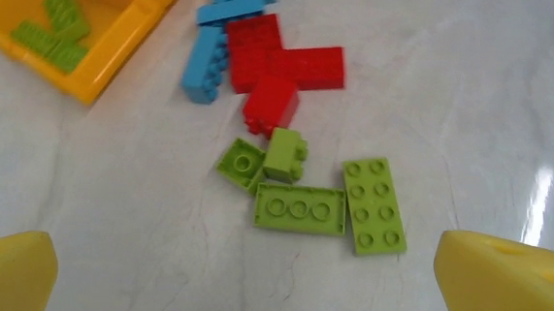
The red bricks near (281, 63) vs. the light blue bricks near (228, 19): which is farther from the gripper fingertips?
the light blue bricks
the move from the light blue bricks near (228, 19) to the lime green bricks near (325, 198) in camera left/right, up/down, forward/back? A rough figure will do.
right: 7 cm, down: 15 cm, back: 8 cm
